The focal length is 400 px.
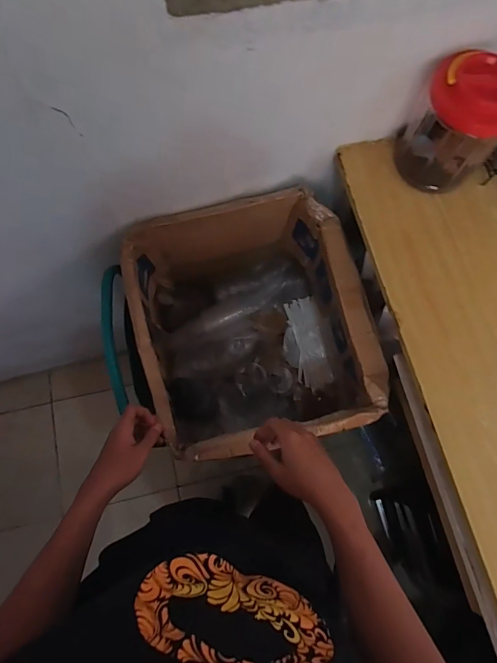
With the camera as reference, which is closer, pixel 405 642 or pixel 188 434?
pixel 405 642

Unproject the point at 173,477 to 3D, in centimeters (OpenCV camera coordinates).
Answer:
(-26.5, 51.8, 142.0)

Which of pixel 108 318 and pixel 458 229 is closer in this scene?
pixel 458 229

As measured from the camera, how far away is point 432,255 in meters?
0.697

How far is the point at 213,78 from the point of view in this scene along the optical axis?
0.530m

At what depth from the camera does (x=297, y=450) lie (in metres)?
0.516

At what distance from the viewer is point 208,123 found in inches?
23.40

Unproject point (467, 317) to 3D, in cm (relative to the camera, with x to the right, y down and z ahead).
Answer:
(36.8, -2.4, 67.1)

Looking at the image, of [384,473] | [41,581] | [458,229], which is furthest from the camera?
[384,473]

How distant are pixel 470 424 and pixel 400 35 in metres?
0.575

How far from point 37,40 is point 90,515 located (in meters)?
0.558

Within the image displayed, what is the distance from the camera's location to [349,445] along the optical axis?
1.411 meters

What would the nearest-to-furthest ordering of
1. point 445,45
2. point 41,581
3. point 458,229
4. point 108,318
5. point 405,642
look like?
point 405,642 < point 41,581 < point 445,45 < point 458,229 < point 108,318

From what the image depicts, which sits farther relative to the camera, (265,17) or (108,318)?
(108,318)

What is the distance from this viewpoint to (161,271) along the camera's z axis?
3.163ft

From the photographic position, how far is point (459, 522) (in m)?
0.613

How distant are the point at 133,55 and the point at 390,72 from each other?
39.1 centimetres

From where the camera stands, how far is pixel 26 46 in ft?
1.434

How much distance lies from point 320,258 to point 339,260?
7.5cm

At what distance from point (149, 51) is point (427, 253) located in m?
0.521

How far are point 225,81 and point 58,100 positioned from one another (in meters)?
0.216

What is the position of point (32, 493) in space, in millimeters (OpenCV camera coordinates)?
(-753, 563, 1394)

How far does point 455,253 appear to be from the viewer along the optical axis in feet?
2.307
